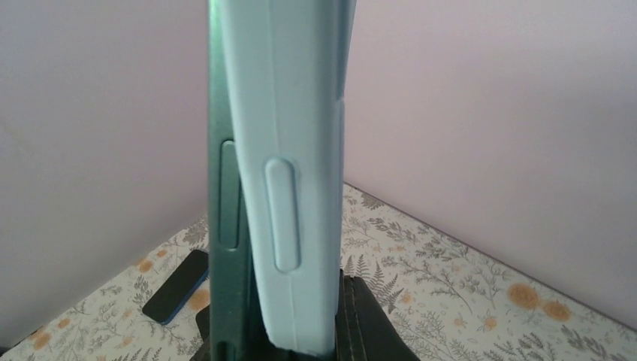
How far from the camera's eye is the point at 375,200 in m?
0.67

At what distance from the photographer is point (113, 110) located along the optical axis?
0.61 meters

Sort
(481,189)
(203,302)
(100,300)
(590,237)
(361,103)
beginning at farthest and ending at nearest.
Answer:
1. (100,300)
2. (203,302)
3. (361,103)
4. (481,189)
5. (590,237)

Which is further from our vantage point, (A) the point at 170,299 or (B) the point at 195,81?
(B) the point at 195,81

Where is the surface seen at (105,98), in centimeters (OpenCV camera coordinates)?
(-39.7, -15.8, 59.1)

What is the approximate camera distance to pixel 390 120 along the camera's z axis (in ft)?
1.66

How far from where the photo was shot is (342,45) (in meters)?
0.05

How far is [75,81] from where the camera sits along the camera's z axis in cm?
55.3

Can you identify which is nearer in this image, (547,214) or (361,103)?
(547,214)

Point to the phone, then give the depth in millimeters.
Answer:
(223,187), 53 millimeters

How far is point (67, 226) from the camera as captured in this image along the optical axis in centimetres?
62.9

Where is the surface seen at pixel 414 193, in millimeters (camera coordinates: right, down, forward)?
(168, 18, 575)

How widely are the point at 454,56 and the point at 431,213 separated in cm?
29.1

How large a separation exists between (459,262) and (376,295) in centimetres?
14.5

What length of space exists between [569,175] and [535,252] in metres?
0.15

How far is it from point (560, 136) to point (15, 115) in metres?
0.77

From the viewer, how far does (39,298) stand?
2.124ft

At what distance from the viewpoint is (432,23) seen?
1.184 ft
